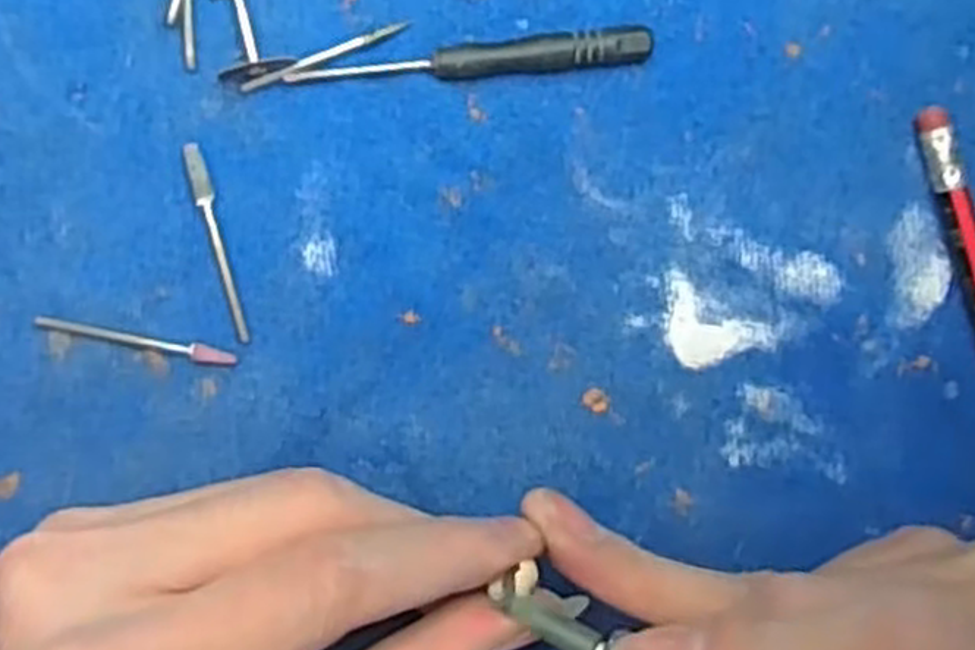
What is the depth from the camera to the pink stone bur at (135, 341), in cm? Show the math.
Edge pixels: (34, 319), (237, 361)
Actual size across the view ~ 4.6 cm
Apparent size = sqrt((237 - 34)**2 + (361 - 319)**2) = 207 px
Focal length ~ 1110 px
Depth = focal length * actual size / apparent size = 1110 * 4.6 / 207 = 24.7 cm
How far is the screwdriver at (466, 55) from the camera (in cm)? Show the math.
Edge pixels: (279, 79), (653, 48)
Actual size across the view ~ 8.3 cm
Apparent size = sqrt((653 - 279)**2 + (79 - 48)**2) = 375 px
Depth = focal length * actual size / apparent size = 1110 * 8.3 / 375 = 24.6 cm
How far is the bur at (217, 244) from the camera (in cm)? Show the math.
Edge pixels: (189, 143), (243, 345)
Actual size across the view ~ 4.7 cm
Apparent size = sqrt((243 - 189)**2 + (345 - 143)**2) = 209 px
Depth = focal length * actual size / apparent size = 1110 * 4.7 / 209 = 25.0 cm
